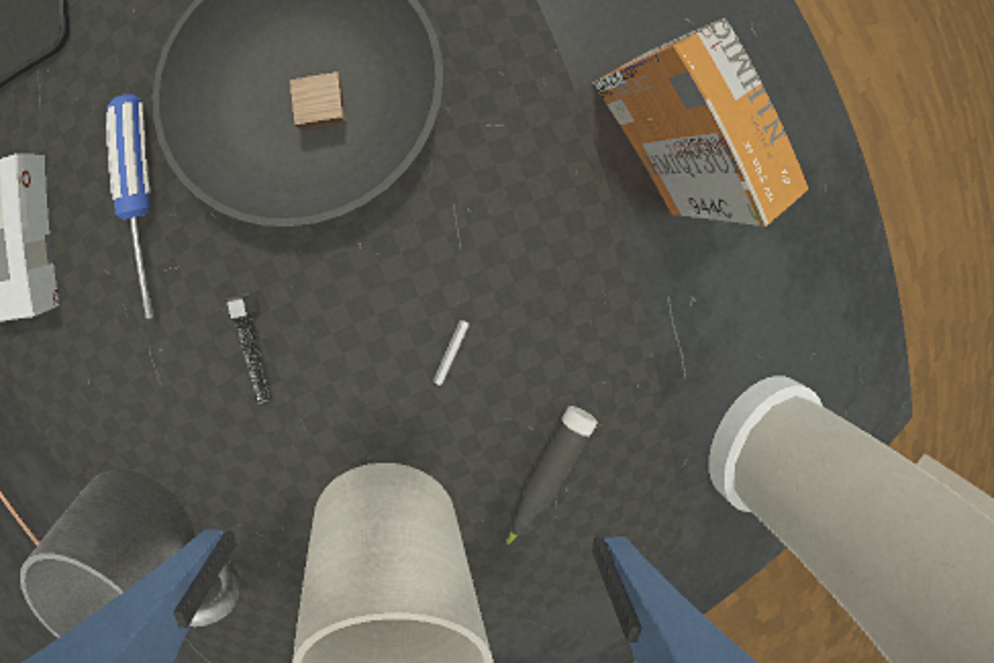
(1) lateral delta fingertips to the marker
1: right by 0.063 metres 2: left by 0.063 metres
Solution: 1
(2) Where is the block at x=317, y=100 vertically relative to where my hand is pointing, in the wrist camera image?
1: up by 0.129 metres 2: down by 0.129 metres
Solution: 1
(3) Is point x=517, y=131 positioned to the left or right of the gripper in this frame?
1: right 2: left
Solution: 1
(4) Estimate the left/right move needed to align the gripper with the screwdriver at x=129, y=172.
1: right by 0.126 metres 2: left by 0.126 metres
Solution: 2
(5) How much should the hand move up or down, in its own frame, to line up with the driver bit at x=452, y=351?
1: down by 0.020 metres 2: up by 0.020 metres
Solution: 2
(6) How far in the gripper's pointing direction does the mug at x=384, y=574 lie beyond the fingertips?
1: 0.014 metres 2: 0.023 metres 3: 0.067 metres 4: 0.039 metres
Solution: 4
